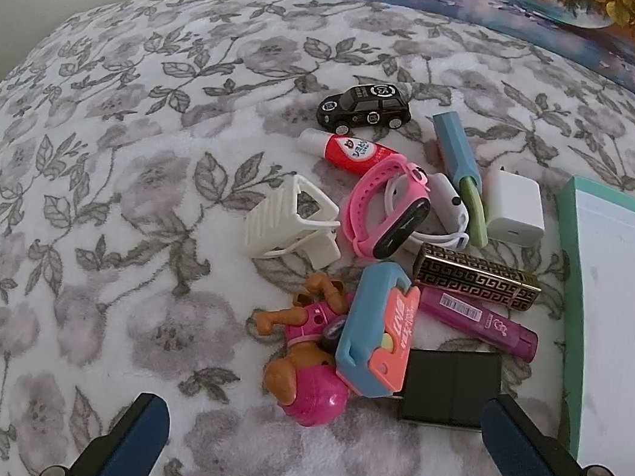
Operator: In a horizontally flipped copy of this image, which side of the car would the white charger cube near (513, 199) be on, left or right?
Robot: Left
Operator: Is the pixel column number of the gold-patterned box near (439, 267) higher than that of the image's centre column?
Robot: Yes
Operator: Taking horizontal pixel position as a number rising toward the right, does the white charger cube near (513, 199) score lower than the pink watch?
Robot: No
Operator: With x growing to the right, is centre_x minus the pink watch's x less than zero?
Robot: Yes
